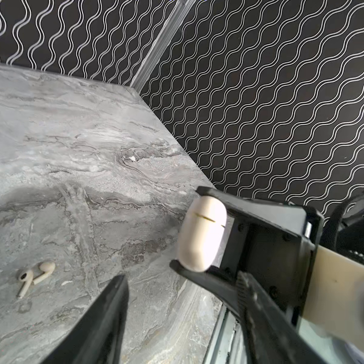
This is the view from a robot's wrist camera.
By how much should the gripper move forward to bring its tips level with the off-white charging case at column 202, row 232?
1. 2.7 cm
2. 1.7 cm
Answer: 1
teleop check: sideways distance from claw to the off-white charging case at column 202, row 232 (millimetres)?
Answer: right 11 mm
